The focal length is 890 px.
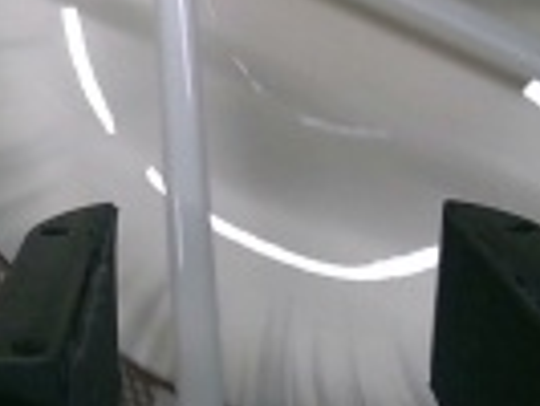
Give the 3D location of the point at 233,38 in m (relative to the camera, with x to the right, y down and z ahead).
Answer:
(-0.007, -0.030, 0.163)

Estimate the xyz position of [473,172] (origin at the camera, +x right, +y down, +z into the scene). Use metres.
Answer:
(0.037, -0.006, 0.166)

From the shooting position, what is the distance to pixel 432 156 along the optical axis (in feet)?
0.543

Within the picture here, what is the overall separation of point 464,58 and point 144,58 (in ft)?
0.198

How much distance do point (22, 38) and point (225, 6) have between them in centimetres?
3.8

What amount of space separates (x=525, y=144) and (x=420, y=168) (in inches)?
0.82

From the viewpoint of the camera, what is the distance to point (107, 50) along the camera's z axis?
0.518 ft

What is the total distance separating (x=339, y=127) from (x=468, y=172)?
0.083 feet

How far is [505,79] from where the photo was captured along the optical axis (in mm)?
170

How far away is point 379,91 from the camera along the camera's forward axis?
0.545 feet

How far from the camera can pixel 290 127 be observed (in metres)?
0.162

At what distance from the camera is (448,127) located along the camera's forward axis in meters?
0.167

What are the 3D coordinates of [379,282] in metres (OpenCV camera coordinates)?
(0.019, 0.014, 0.158)

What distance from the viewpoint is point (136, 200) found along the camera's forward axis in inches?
6.01

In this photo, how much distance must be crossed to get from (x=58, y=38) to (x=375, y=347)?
7.7cm

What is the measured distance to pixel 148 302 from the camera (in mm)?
143

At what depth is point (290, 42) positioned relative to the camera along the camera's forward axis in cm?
16.5
